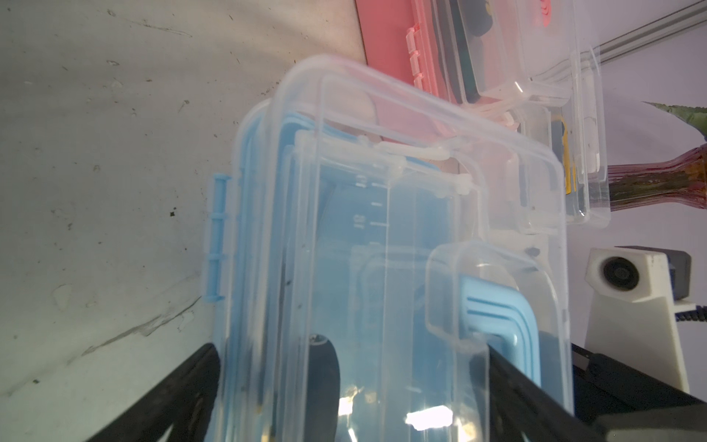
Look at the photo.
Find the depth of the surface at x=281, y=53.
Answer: 194 mm
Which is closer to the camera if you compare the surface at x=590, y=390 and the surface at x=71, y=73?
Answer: the surface at x=71, y=73
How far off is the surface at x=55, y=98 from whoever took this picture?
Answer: 123 mm
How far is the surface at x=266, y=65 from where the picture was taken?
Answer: 187 mm
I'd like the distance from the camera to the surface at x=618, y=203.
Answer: 445 mm
